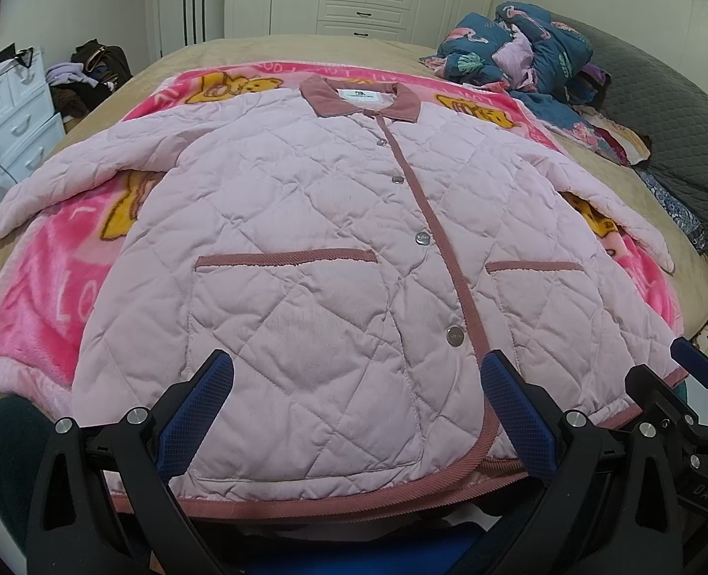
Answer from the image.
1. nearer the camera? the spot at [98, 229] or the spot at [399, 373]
the spot at [399, 373]
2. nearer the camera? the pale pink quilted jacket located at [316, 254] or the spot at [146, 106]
the pale pink quilted jacket located at [316, 254]
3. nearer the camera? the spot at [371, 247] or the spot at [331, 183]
the spot at [371, 247]
